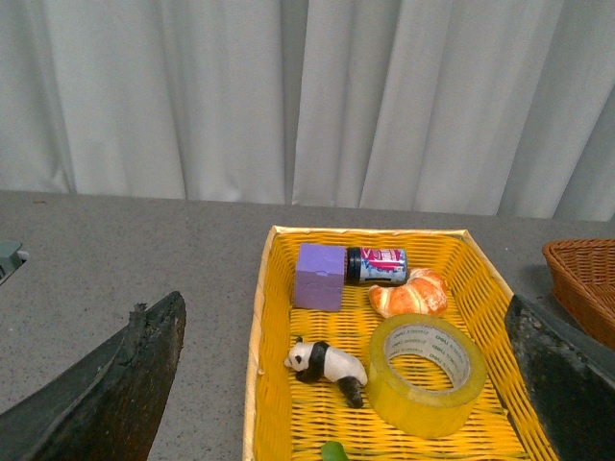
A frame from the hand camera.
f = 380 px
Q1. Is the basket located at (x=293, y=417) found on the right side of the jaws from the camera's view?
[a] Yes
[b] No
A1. b

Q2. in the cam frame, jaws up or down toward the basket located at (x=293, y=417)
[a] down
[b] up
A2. a

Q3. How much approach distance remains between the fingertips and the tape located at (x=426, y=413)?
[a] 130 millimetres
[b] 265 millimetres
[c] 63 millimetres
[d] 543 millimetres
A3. a

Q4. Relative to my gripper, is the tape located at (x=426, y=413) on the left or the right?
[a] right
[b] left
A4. a

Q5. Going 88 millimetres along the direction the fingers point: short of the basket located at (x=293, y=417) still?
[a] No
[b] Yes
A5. b

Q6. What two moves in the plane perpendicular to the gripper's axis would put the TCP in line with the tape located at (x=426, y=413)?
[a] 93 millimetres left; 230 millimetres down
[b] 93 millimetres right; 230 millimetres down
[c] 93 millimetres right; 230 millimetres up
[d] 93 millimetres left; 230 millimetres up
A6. b

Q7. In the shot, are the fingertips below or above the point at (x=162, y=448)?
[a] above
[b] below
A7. a

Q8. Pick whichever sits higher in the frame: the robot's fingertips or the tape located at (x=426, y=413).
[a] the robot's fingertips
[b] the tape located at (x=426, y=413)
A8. a

